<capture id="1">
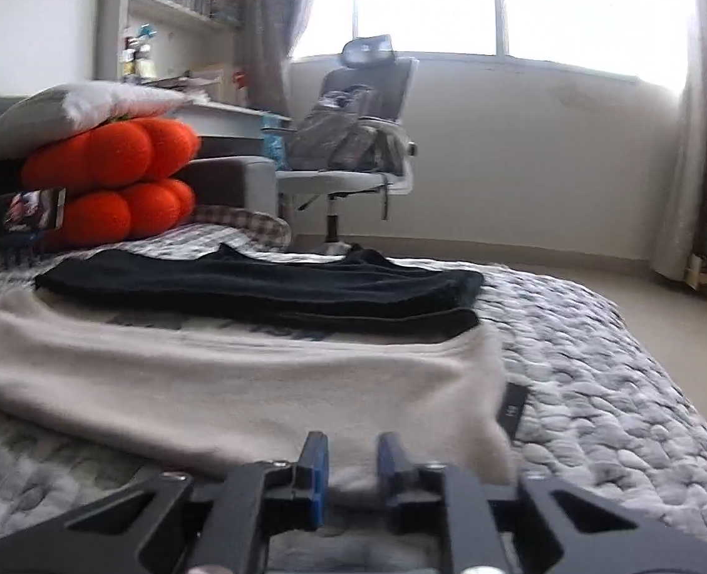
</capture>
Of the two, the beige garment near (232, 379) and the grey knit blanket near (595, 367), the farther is the grey knit blanket.
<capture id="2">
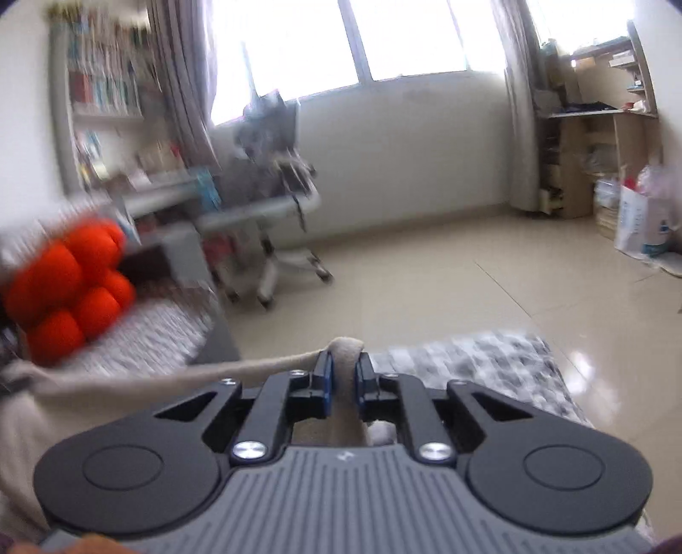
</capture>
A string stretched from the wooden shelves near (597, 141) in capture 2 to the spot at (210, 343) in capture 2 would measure 231.1 centimetres.
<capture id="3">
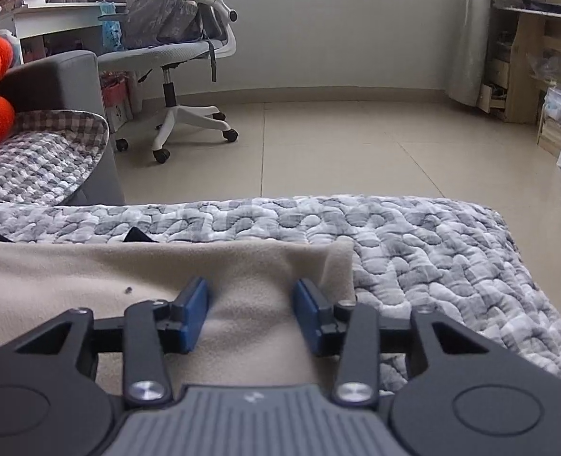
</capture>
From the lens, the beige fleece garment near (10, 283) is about 13.6 centimetres away.
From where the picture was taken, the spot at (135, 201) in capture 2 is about 112.5 centimetres away.
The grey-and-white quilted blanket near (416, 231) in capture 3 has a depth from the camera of 23.1 centimetres.
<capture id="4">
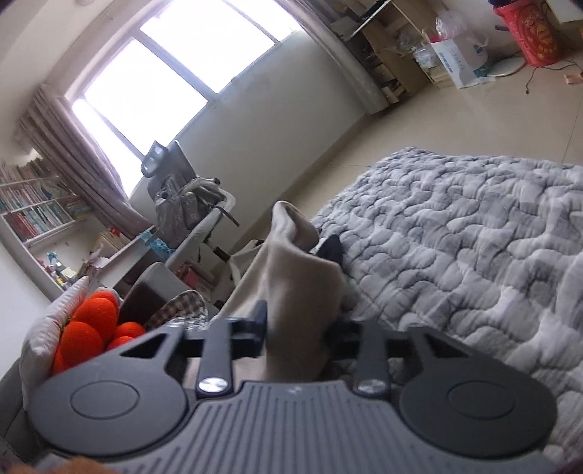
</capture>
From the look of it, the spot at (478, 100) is 101.8 centimetres from the camera.
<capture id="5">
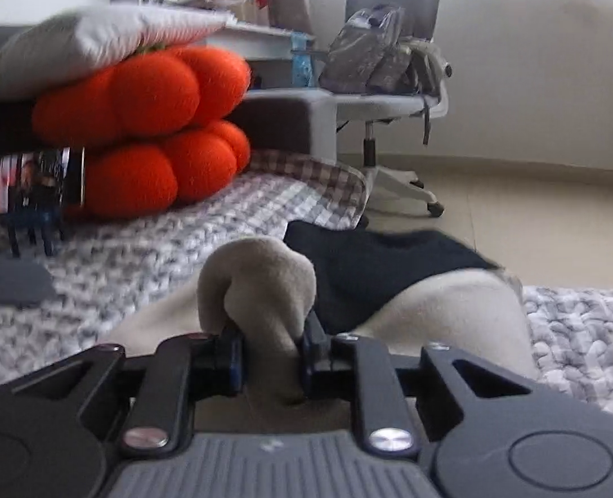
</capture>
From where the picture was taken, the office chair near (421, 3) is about 142.0 centimetres away.
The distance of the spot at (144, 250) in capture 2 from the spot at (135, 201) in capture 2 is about 65.9 centimetres.
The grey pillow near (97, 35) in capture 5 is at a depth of 44.3 centimetres.
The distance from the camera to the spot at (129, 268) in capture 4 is 141.1 centimetres.
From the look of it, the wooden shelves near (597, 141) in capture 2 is 137.4 centimetres from the camera.
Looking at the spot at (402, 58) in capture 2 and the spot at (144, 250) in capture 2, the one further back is the spot at (402, 58) in capture 2.
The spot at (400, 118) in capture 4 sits 169.1 centimetres from the camera.
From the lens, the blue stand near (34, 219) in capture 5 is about 42.3 centimetres away.
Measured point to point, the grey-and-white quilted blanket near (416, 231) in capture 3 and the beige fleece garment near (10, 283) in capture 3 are 24.6 centimetres apart.
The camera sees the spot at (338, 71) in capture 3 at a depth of 197.5 centimetres.
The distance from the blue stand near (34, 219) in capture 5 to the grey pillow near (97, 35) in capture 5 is 25.2 centimetres.
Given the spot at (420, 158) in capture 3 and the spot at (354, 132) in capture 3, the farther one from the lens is the spot at (354, 132) in capture 3.
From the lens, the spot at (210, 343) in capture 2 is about 74.7 centimetres away.
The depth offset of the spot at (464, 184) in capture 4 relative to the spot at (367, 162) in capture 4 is -141.0 centimetres.
